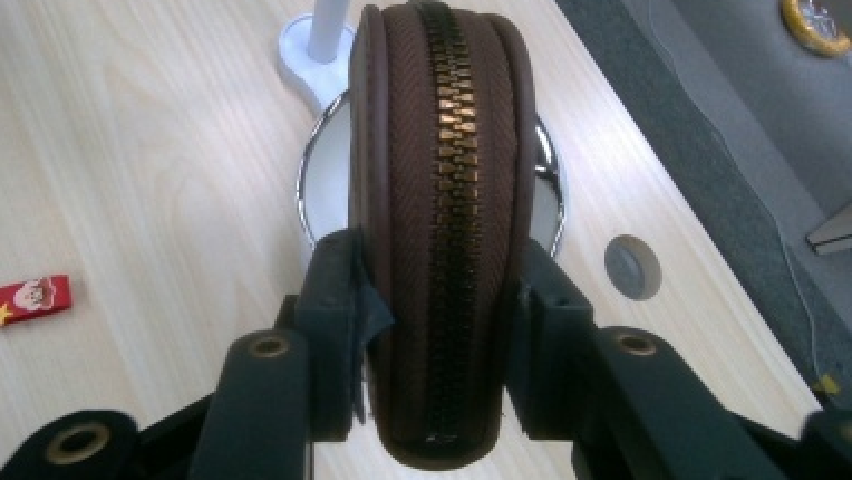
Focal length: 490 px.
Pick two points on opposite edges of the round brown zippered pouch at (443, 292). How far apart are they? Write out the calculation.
True size: about 8.8 cm
Opposite edges: (443, 5), (443, 467)
Apparent size = 467 - 5 = 462 px
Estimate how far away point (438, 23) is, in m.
0.086
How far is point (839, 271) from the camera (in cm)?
143.7
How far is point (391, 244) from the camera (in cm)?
8.3
